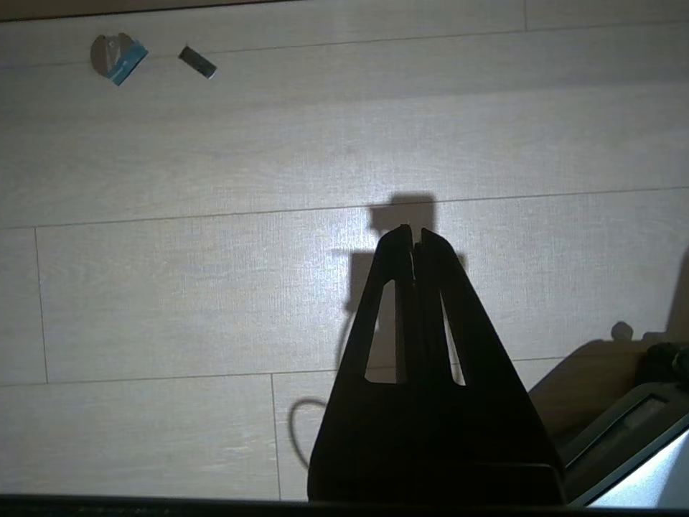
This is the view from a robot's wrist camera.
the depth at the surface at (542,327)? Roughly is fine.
Around 55 cm.

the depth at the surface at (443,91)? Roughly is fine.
Around 55 cm.

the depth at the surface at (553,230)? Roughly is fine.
Around 55 cm.

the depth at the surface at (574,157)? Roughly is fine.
Around 54 cm.

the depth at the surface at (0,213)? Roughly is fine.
Around 61 cm.

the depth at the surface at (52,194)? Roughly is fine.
Around 60 cm.

